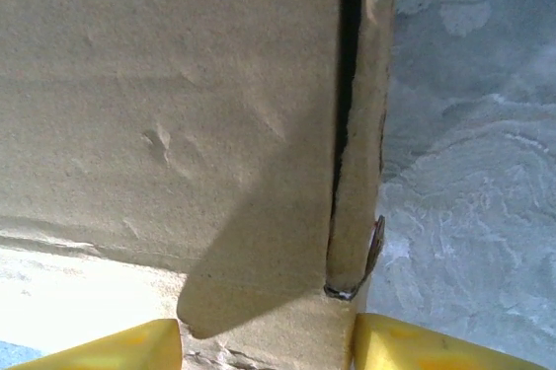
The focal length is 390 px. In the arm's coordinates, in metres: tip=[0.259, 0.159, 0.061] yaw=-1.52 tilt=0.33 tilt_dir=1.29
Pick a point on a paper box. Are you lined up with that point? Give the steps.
Paper box: pixel (142, 100)
Spot straight below the gripper: (266, 334)
Offset right in the picture: about -0.021 m
Offset up in the picture: about 0.056 m
Picture right, in the arm's axes = (cos(yaw), sin(yaw)) = (cos(-1.52), sin(-1.52)) = (0.051, -0.999)
Picture up, in the arm's axes = (-sin(yaw), cos(yaw)) = (0.999, 0.051)
Move = offset right * picture right + offset up * picture up = -0.021 * (0.051, -0.999) + 0.056 * (0.999, 0.051) = (0.055, 0.024) m
Goal = tip + move = (0.259, 0.159) + (0.055, 0.024) = (0.314, 0.183) m
Length of the move = sqrt(0.055^2 + 0.024^2) = 0.060 m
Lined up (within 0.02 m)? 0.060 >= 0.02, so no
